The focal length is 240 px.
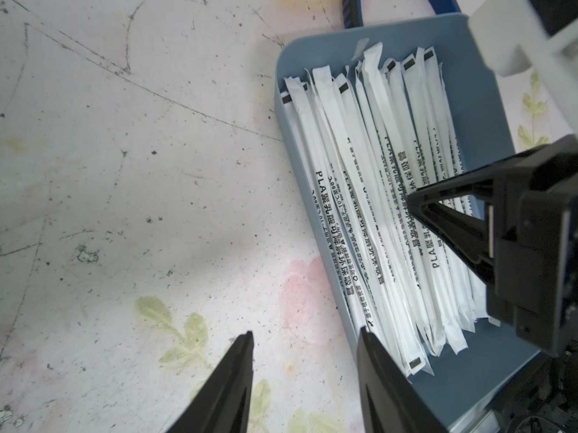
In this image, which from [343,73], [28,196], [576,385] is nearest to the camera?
[28,196]

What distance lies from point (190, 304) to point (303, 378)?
0.10 meters

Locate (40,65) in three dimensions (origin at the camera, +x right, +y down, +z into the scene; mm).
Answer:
(-148, -85, 155)

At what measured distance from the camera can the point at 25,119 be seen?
0.15 m

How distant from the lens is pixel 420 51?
0.654 ft

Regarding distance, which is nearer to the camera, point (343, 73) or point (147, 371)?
point (147, 371)

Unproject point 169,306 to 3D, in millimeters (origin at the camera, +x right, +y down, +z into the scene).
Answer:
(-78, 56, 169)

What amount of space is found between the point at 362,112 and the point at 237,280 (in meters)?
0.16

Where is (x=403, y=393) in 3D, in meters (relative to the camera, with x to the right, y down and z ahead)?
(0.031, 0.044, 0.064)

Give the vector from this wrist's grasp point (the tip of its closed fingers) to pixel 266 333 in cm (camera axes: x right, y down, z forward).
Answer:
(-2.3, 3.2, 8.6)

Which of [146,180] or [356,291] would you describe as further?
[356,291]

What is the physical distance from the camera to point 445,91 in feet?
0.69

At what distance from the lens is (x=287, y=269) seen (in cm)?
18.6

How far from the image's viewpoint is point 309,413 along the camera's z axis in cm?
18.8

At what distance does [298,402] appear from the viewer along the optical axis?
0.19 m

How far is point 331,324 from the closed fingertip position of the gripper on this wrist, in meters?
0.11

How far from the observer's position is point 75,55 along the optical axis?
159 millimetres

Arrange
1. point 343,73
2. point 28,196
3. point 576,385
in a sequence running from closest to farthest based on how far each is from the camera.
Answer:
1. point 28,196
2. point 343,73
3. point 576,385

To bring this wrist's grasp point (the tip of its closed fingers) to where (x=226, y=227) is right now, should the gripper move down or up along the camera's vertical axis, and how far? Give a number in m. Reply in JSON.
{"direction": "up", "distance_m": 0.041}

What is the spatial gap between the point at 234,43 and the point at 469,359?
12.03 inches

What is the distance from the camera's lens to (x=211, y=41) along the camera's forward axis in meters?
0.18

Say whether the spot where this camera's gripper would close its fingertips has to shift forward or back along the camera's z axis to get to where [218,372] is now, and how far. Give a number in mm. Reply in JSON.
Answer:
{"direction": "back", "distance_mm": 20}

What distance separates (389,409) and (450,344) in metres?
0.19

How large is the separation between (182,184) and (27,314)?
0.11 metres

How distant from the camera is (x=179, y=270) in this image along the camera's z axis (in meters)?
0.17

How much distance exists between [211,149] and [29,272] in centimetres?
12.4

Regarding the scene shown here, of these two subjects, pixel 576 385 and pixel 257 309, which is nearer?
pixel 257 309
